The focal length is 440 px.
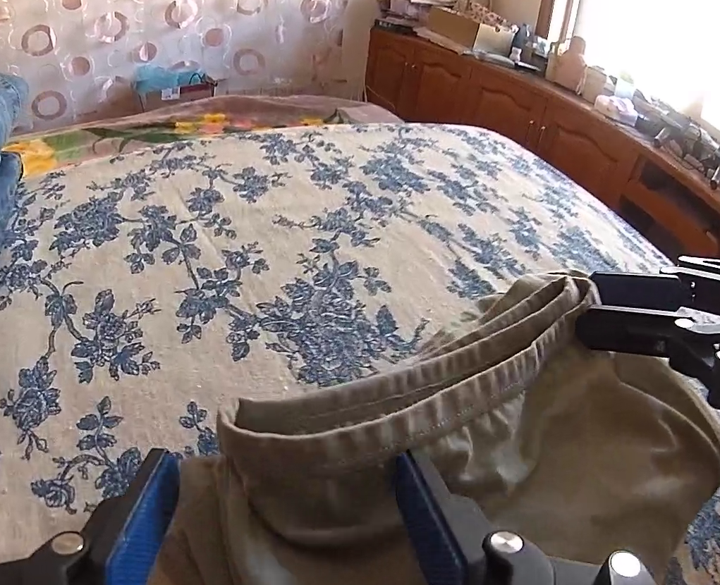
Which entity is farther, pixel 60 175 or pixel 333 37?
pixel 333 37

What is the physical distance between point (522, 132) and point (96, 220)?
154.8 cm

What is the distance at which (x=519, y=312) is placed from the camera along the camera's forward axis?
0.571ft

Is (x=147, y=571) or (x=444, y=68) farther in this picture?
(x=444, y=68)

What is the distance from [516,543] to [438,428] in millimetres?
53

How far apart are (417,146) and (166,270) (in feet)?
0.92

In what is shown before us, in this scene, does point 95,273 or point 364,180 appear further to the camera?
point 364,180

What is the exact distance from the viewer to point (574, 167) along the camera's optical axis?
1.30 metres

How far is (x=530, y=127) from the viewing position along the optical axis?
4.634 feet

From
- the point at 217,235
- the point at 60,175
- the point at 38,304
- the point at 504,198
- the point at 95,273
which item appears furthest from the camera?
the point at 504,198

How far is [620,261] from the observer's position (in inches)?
12.47

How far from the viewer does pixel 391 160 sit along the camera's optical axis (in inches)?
14.22

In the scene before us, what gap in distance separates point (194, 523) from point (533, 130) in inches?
63.29

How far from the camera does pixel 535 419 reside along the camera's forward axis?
15.1 centimetres

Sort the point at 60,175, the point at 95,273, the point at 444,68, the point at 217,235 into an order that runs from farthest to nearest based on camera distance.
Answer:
the point at 444,68
the point at 60,175
the point at 217,235
the point at 95,273

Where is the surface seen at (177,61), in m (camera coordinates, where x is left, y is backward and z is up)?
(0.760, -1.625, 1.067)

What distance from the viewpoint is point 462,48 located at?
5.164 ft

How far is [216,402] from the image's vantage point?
0.507 feet

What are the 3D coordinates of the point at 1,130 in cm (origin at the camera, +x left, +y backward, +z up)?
(21.3, -18.7, 11.2)

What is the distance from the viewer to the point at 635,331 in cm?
15.0

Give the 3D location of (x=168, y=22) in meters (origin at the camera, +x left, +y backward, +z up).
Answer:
(0.763, -1.493, 1.219)

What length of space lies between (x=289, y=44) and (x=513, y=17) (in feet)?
3.53

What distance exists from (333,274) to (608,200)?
133.4cm
